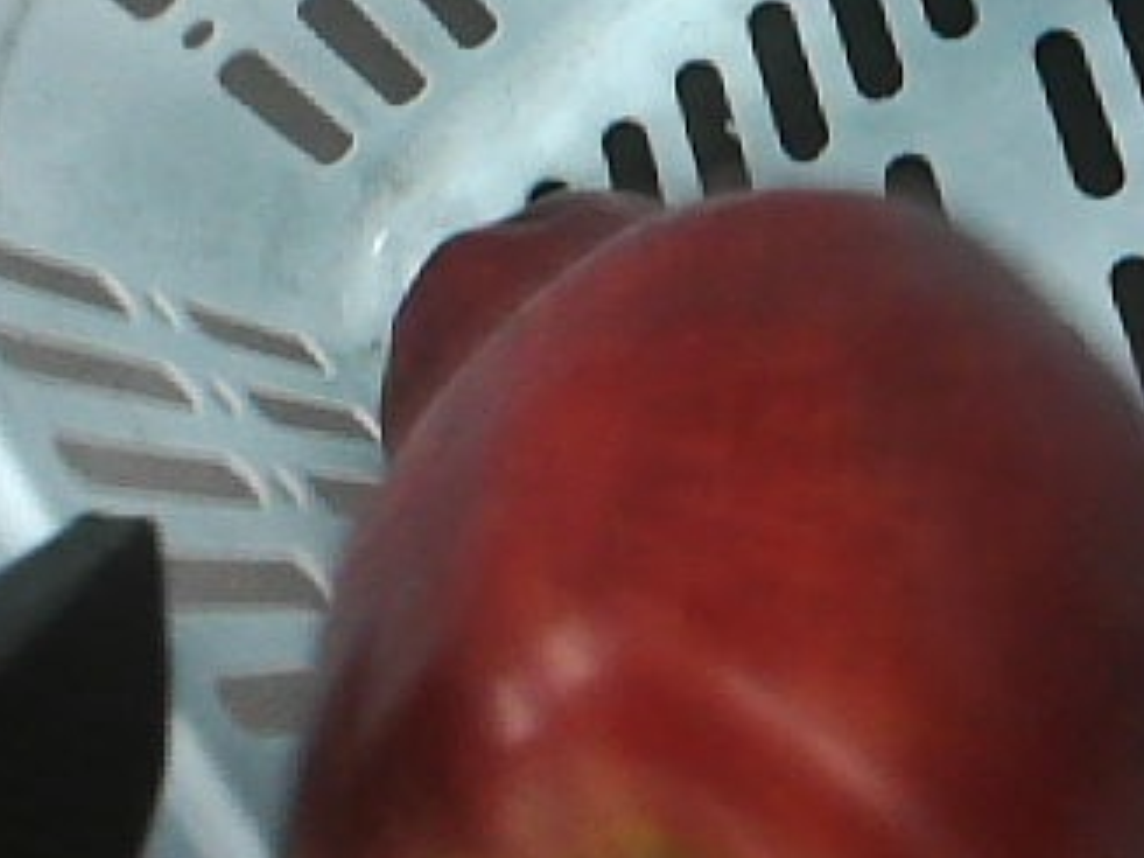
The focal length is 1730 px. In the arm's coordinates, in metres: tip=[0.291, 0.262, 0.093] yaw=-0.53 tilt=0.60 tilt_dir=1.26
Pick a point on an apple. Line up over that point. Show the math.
Apple: at (736, 782)
Going straight down, the gripper lands at: (768, 643)
Offset right in the picture ≈ -0.002 m
Offset up in the picture ≈ -0.009 m
Picture right, in the arm's axes = (cos(yaw), sin(yaw)) = (cos(-0.53), sin(-0.53)) = (0.863, -0.506)
Picture up, in the arm's axes = (-sin(yaw), cos(yaw)) = (0.506, 0.863)
Move = offset right * picture right + offset up * picture up = -0.002 * (0.863, -0.506) + (-0.009) * (0.506, 0.863) = (-0.006, -0.007) m
Target = tip + move = (0.291, 0.262) + (-0.006, -0.007) = (0.285, 0.255) m
Distance to move = sqrt((-0.006)^2 + (-0.007)^2) = 0.009 m
Already lined up (within 0.02 m)? 0.009 < 0.02, so yes
